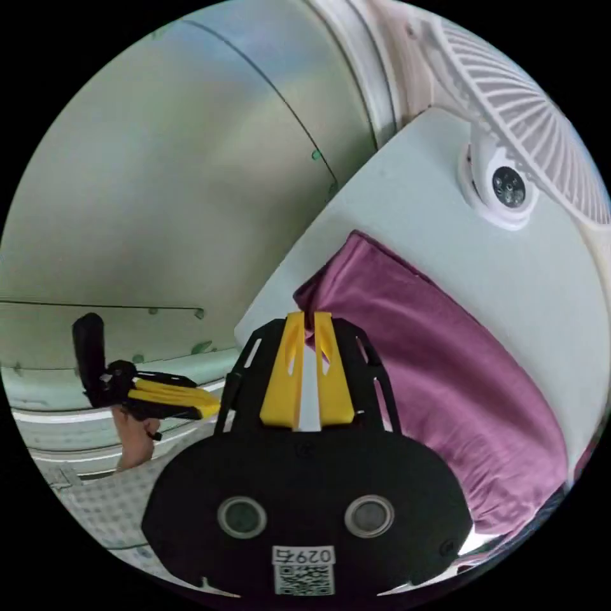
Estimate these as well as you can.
Tell me the distance from the viewpoint to the point at (x=448, y=312). [centimeters] 28.2 centimeters
Tell me the distance from the camera to the point at (x=396, y=344). [centimeters] 32.6 centimeters
The point at (x=366, y=268) — depth? [centimeters] 35.7 centimeters
